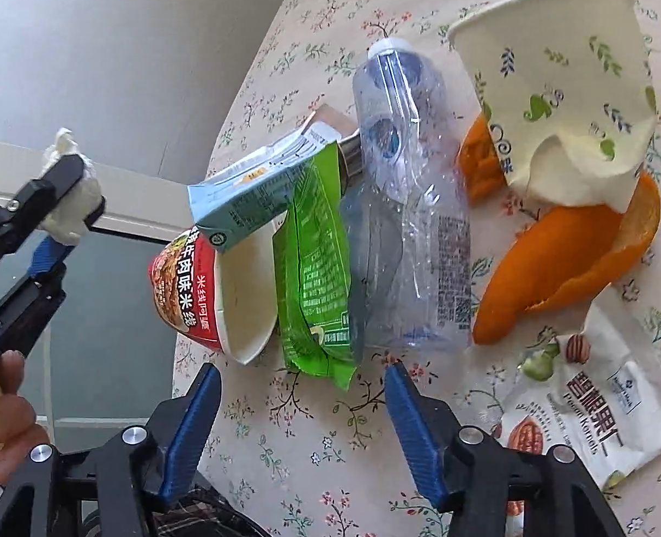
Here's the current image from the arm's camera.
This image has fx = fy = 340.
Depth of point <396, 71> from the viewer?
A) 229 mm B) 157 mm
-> B
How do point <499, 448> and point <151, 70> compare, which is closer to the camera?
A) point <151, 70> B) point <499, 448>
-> B
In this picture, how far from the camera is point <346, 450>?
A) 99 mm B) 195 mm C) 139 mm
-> B
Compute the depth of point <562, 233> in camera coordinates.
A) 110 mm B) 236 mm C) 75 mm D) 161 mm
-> A
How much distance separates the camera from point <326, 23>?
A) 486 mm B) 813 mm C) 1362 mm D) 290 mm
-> D
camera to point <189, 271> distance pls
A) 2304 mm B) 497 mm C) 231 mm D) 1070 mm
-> C
